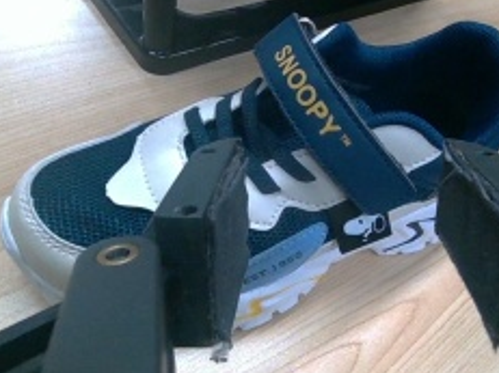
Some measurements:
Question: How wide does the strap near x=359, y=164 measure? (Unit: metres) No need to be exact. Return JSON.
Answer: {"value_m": 0.02}

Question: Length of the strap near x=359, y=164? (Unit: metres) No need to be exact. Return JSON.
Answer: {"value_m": 0.08}

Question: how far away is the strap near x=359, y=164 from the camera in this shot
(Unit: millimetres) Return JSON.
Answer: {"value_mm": 160}

